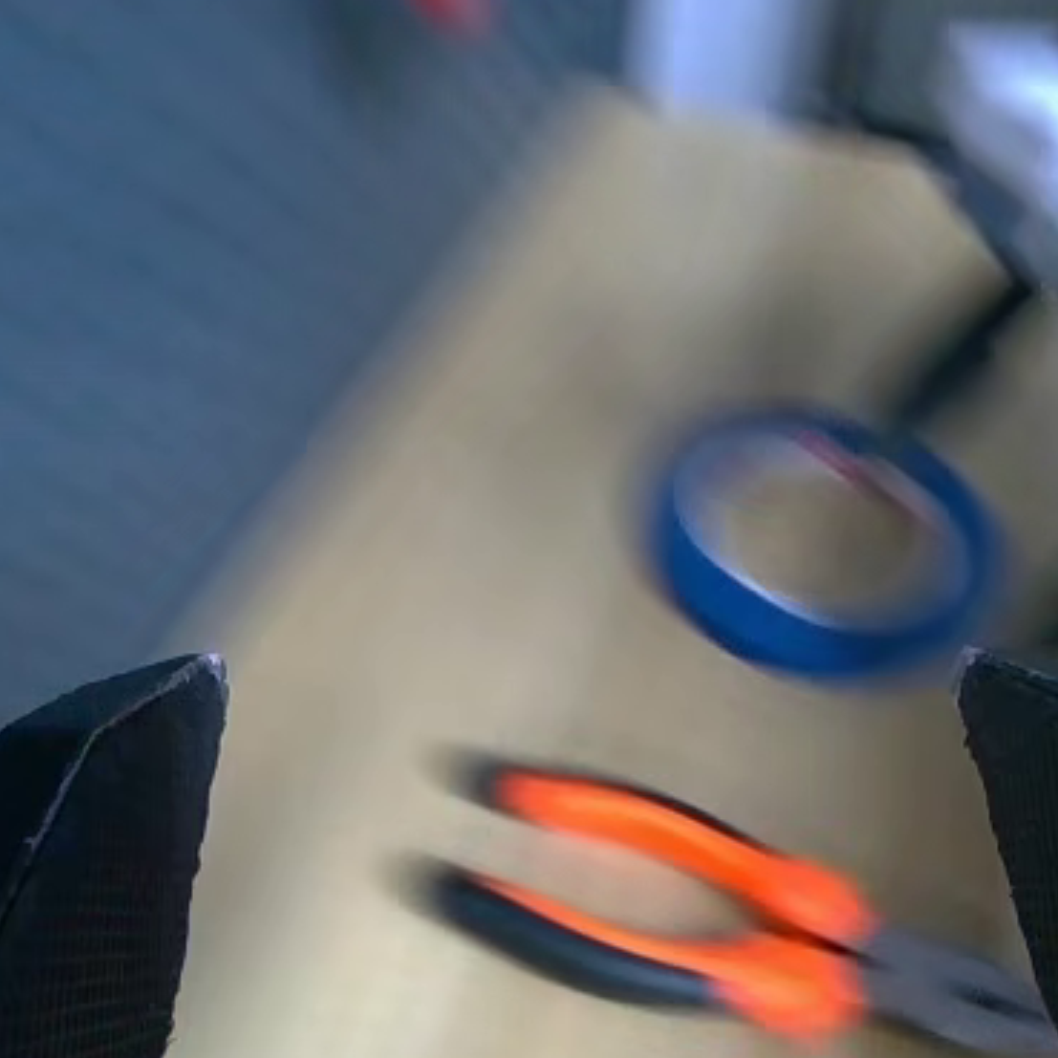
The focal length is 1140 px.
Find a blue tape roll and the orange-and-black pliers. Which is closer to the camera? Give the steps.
Blue tape roll: at (761, 626), depth ≈ 33.6 cm
Orange-and-black pliers: at (824, 964), depth ≈ 26.5 cm
Depths: 26.5 < 33.6
Closer to the camera: orange-and-black pliers
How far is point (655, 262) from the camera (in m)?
0.462
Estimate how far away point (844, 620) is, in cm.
33.5
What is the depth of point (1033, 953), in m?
0.090
